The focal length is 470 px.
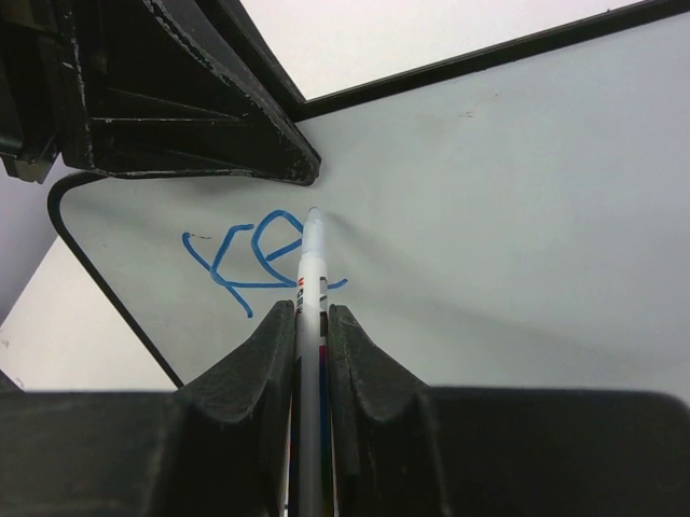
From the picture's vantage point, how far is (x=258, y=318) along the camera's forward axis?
0.234 m

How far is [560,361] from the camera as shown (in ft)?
0.707

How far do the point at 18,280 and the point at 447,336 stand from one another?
2.189 feet

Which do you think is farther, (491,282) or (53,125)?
(491,282)

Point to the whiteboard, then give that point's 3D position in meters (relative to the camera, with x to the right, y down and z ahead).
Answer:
(535, 237), at (0.071, -0.008, 0.180)

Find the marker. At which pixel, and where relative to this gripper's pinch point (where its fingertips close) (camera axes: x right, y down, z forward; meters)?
[312, 264], offset (0.000, -0.016, 0.011)

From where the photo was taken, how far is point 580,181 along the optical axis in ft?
0.540

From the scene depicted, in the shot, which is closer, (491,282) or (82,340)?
(491,282)

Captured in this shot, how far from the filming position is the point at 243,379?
0.084 meters

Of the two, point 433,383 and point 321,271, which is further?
point 433,383

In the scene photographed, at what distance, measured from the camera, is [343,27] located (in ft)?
1.893

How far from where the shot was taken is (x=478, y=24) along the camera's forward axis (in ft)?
1.666

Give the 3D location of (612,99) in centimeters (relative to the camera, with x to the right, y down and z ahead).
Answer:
(8.2, -4.9, 14.7)

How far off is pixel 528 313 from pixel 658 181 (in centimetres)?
7.0

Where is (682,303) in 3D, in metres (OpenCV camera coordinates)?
(0.132, 0.017, 0.188)

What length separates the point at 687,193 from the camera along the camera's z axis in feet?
0.531

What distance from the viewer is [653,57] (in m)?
0.140

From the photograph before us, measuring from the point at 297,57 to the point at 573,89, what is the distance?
50.0 centimetres

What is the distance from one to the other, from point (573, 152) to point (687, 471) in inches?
5.80
